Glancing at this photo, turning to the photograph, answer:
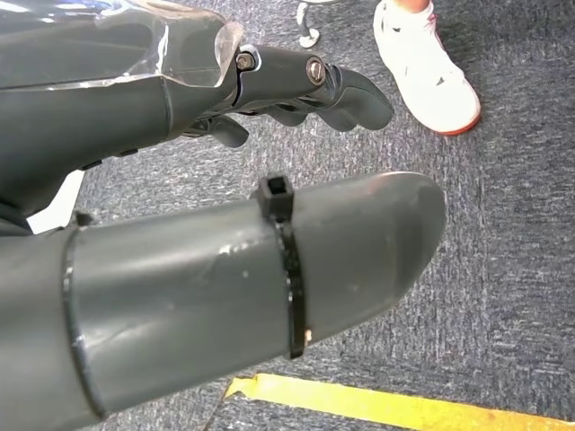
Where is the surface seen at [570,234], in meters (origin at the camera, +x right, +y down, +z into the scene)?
(0.387, 0.026, 0.522)

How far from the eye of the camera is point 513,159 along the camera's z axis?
23.13 inches

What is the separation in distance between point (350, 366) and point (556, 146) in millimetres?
452

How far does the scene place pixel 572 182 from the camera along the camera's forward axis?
54.0 centimetres

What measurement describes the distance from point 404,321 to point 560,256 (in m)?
0.23

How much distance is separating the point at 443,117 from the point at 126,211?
0.76m

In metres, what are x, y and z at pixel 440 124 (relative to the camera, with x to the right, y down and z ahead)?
(0.252, -0.150, 0.632)

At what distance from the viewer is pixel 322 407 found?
1.977 feet

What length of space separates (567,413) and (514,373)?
66mm

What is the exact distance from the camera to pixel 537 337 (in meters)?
0.50

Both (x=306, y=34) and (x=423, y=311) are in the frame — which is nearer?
(x=423, y=311)

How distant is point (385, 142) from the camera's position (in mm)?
698

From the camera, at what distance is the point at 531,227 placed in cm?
54.6

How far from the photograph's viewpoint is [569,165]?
549mm

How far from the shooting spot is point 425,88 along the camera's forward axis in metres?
0.64

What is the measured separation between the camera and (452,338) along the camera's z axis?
550mm

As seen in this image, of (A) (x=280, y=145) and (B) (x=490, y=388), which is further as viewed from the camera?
(A) (x=280, y=145)

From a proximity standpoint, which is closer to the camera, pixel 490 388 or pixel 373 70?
pixel 490 388

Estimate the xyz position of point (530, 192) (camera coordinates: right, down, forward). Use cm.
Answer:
(35.6, -3.4, 56.1)

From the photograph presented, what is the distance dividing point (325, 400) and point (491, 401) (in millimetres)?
235

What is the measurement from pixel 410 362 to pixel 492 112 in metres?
0.42
